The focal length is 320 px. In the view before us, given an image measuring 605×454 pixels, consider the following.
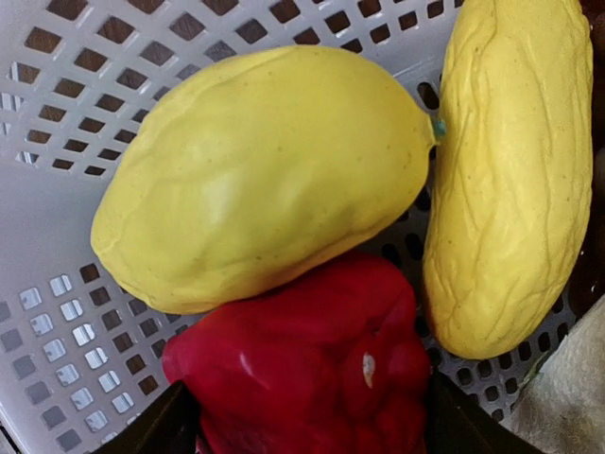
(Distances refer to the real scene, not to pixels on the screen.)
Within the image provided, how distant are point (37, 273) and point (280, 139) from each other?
10.3cm

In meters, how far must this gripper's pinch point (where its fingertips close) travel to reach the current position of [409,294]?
0.04

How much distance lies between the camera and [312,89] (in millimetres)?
60

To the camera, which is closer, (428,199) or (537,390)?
(537,390)

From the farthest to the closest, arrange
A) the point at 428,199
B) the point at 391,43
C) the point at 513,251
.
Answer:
the point at 428,199 > the point at 391,43 > the point at 513,251

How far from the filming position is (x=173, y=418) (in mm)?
70

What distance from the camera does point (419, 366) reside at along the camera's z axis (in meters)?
0.09

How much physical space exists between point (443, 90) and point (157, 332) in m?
0.14

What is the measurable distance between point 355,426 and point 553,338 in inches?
3.76

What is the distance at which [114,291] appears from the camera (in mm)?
112

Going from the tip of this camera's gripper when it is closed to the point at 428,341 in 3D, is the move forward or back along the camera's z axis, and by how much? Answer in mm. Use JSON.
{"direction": "forward", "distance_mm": 23}

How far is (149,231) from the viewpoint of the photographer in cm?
6.8

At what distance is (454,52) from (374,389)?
0.301 feet

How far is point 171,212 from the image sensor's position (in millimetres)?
65

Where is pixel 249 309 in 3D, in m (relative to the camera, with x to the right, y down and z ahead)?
(-0.014, 0.020, 0.075)

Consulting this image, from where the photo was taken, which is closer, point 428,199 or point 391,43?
point 391,43

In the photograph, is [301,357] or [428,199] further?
[428,199]

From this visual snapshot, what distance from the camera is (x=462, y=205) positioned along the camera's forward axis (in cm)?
6.9

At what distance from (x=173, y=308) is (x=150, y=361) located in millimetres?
51

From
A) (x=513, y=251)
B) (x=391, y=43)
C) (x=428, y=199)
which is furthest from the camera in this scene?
(x=428, y=199)

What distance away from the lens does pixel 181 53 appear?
68 mm

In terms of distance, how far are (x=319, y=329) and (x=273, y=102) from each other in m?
0.05

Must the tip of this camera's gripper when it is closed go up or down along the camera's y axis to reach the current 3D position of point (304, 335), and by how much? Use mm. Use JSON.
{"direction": "up", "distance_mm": 29}

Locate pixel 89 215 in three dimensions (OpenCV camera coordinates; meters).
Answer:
(-0.085, -0.004, 0.106)

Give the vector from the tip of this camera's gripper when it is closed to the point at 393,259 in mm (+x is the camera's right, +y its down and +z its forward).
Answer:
(31, -42, 24)

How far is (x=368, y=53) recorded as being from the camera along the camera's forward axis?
3.64 inches

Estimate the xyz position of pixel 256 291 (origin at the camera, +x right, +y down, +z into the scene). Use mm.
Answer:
(-12, 16, 76)
